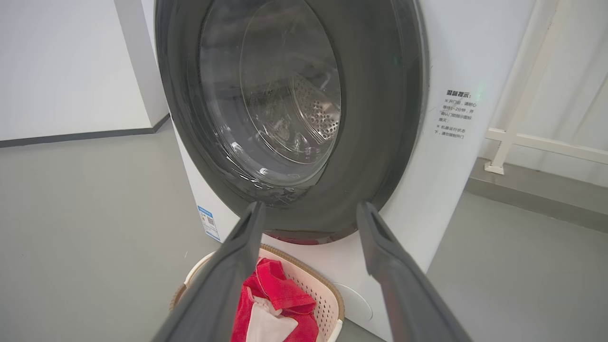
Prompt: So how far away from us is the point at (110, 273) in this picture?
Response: Roughly 650 millimeters from the viewpoint.

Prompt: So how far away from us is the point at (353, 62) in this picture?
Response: Roughly 245 millimeters from the viewpoint.

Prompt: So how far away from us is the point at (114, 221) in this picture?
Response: Roughly 850 millimeters from the viewpoint.

